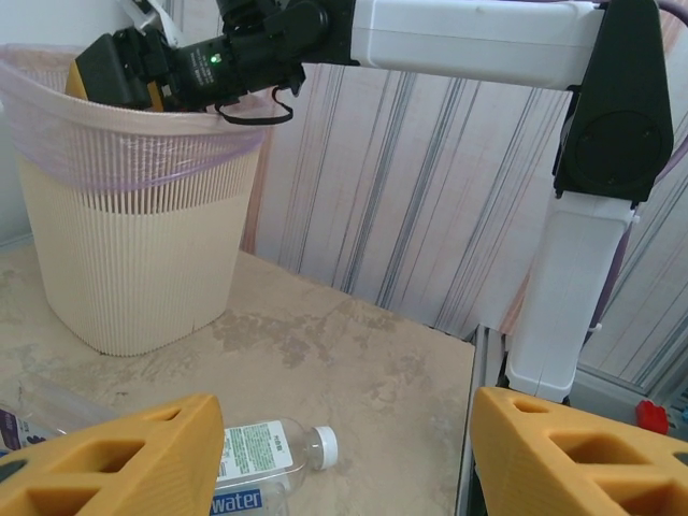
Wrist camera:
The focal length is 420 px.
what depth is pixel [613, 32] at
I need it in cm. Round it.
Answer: It's 27 centimetres away.
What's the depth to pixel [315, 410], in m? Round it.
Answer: The camera is 0.50 metres from pixel [315, 410].
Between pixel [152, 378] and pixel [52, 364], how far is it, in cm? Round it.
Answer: roughly 11 centimetres
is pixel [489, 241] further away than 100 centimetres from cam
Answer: No
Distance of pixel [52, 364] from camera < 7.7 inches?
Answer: No
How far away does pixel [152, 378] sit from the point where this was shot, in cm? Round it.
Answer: Around 49 centimetres.
